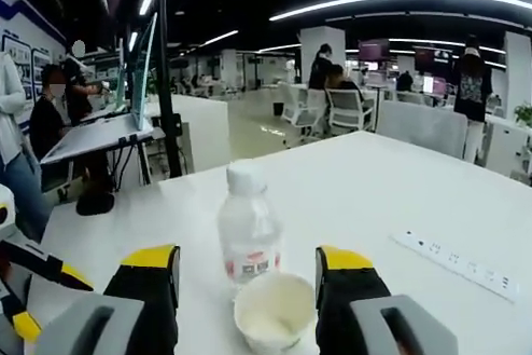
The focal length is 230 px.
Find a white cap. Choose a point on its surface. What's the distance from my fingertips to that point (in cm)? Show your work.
Where the fingertips would meet: at (264, 242), depth ≈ 12.8 cm
White cap: at (246, 177), depth ≈ 17.3 cm
Ahead = object depth - fingertip depth = 17.3 - 12.8 = 4.5 cm
Right of the fingertips ≈ -1.1 cm
Down from the fingertips ≈ -3.4 cm
Total distance = √(ahead² + right² + down²) = √(4.5² + (-1.1)² + (-3.4)²) = 5.7 cm
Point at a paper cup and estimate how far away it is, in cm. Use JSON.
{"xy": [274, 304], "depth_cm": 16.8}
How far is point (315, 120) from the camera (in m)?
2.97
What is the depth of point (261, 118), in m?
5.11
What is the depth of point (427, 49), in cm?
211.4
